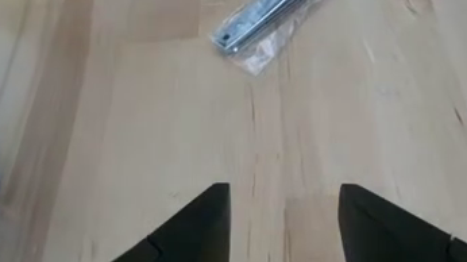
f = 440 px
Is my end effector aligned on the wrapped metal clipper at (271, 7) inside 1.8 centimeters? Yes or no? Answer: no
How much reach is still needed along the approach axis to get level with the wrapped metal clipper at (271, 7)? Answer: 166 millimeters
